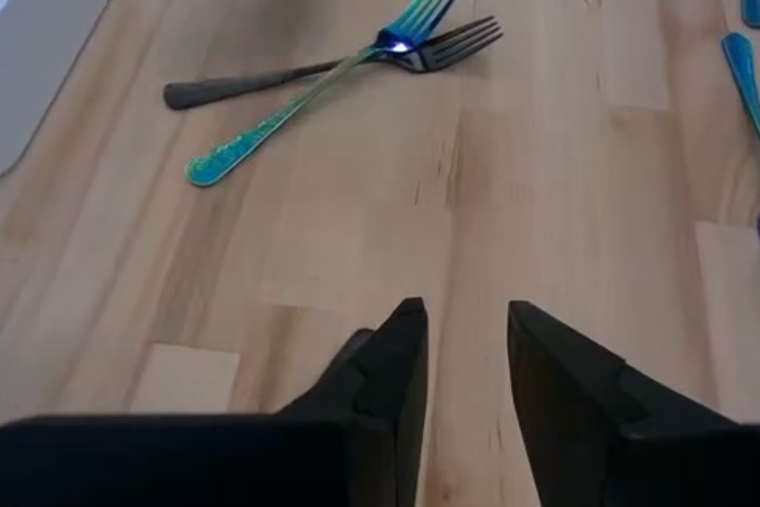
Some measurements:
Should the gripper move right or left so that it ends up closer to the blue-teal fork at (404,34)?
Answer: Left.
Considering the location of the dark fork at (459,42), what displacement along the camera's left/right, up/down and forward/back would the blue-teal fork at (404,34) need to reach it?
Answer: Right: 3.5 centimetres, then down: 0.3 centimetres, then forward: 0.6 centimetres.
